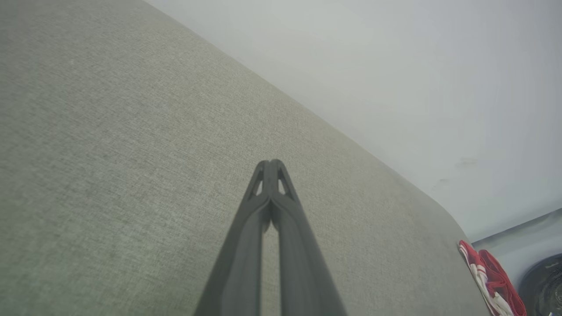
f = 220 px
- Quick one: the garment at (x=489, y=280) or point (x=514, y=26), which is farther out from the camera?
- Point (x=514, y=26).
